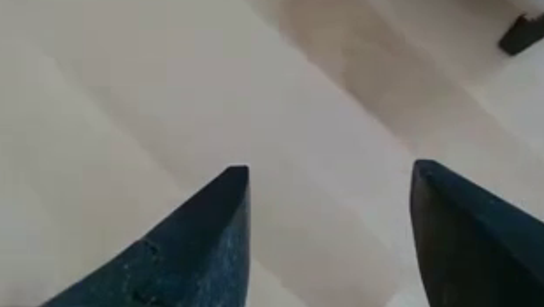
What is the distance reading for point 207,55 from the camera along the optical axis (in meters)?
0.290

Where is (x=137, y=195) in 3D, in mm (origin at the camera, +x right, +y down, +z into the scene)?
(-64, 19, 274)

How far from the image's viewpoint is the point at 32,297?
0.851ft

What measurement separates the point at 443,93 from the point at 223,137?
121mm

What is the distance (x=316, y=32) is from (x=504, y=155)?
0.120 m

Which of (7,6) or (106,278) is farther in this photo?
(7,6)

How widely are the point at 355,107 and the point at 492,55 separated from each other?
0.088 metres

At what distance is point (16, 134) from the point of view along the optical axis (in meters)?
0.270

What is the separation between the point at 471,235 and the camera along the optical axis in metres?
0.081

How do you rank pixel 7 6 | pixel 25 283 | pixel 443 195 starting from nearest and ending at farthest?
1. pixel 443 195
2. pixel 25 283
3. pixel 7 6

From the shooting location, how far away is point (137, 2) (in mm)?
290

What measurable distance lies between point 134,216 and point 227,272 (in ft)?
0.668

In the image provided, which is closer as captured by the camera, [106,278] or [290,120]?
[106,278]

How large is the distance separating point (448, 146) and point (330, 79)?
0.072 meters

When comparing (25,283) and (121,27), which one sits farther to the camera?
(121,27)

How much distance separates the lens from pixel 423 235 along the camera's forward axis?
0.098 m

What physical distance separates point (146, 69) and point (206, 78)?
30mm

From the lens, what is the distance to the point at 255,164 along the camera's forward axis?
0.933ft

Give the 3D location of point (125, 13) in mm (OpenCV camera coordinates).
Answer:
(-76, -73, 288)

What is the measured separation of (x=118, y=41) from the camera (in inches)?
11.23

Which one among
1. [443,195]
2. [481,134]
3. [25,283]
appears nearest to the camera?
[443,195]

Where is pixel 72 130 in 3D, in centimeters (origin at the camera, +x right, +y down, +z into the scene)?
(-9.6, -1.1, 27.4)

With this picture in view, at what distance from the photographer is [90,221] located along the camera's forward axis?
0.268m
